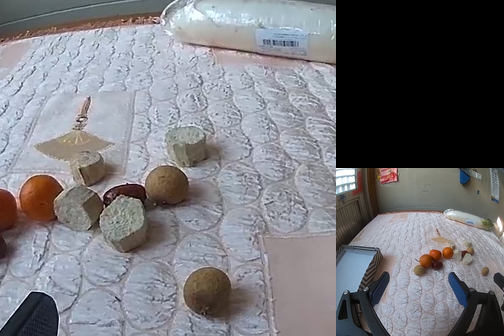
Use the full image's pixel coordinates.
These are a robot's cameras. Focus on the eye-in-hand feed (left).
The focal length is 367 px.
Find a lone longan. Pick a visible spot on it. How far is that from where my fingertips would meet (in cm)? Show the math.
Where the fingertips would meet: pixel (207, 293), depth ≈ 12.9 cm
Lone longan: pixel (207, 289), depth ≈ 18.0 cm
Ahead = object depth − fingertip depth = 18.0 − 12.9 = 5.1 cm
Right of the fingertips ≈ 0.0 cm
Down from the fingertips ≈ 1.2 cm
Straight-line distance = √(ahead² + right² + down²) = √(5.1² + 0.0² + 1.2²) = 5.2 cm
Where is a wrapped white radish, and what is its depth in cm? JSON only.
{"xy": [285, 38], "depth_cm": 38.6}
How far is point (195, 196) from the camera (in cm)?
25.7
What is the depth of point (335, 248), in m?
0.216
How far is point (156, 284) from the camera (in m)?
0.205
